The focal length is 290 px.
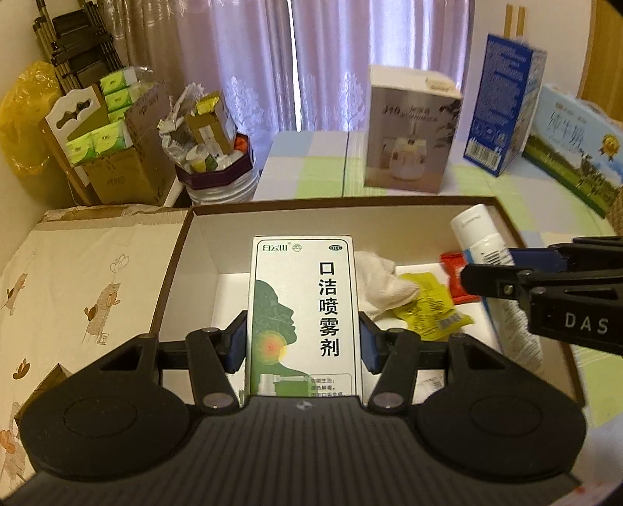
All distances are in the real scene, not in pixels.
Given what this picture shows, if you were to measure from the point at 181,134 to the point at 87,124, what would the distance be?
407 millimetres

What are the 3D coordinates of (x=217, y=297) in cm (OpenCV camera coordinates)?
(-10.3, 6.0, 32.8)

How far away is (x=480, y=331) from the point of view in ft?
0.92

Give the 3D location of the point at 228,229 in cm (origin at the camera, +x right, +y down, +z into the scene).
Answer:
(-7.8, -1.7, 28.9)

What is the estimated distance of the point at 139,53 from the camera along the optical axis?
1.11 meters

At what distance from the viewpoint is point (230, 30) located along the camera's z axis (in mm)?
1047

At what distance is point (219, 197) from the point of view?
3.167ft

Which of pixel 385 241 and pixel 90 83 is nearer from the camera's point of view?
pixel 385 241

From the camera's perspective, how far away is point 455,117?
0.33 m

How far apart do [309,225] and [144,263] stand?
634mm

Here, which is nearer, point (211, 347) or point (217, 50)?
point (211, 347)

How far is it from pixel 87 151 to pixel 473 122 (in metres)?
1.04

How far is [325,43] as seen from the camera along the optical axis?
108.4 cm

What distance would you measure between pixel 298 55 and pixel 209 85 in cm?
47.6

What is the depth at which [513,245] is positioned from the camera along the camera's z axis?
23.7 cm

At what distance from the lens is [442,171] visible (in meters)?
0.40

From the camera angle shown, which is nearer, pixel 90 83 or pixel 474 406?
pixel 474 406

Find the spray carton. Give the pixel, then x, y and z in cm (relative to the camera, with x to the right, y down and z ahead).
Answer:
(304, 315), at (0.0, 2.9, 11.9)

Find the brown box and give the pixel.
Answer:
(171, 268)
